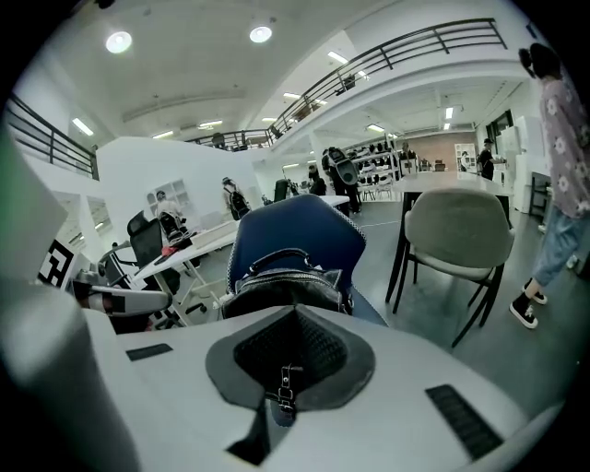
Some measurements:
Depth estimate for the bag at (286, 277), please. (in metres) Number only.
Answer:
0.22
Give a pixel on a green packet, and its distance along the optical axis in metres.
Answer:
No green packet in this image.
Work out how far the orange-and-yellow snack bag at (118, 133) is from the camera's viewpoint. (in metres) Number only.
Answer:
Orange-and-yellow snack bag not visible.
